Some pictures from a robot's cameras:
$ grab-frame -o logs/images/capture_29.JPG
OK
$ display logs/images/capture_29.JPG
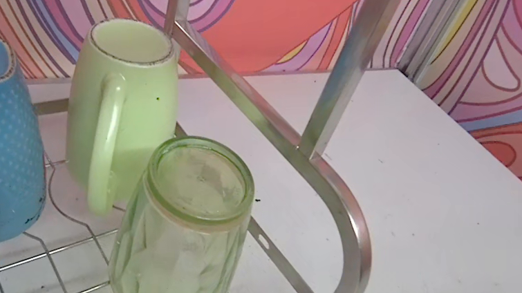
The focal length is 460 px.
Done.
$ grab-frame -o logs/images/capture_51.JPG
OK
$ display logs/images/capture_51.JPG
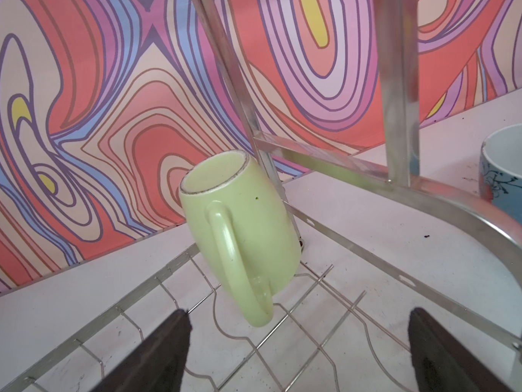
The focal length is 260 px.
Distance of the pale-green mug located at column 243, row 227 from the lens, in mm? approx. 183 mm
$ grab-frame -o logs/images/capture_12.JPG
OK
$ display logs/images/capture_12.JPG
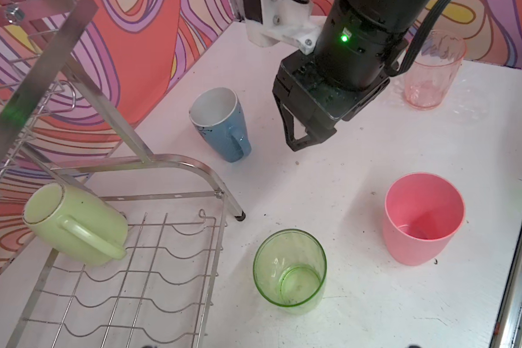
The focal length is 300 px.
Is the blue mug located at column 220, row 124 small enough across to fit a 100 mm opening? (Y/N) Y
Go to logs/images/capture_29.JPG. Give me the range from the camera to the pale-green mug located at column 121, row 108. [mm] approx. 294 mm
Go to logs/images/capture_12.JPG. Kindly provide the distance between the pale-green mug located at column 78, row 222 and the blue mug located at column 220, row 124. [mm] approx. 223 mm
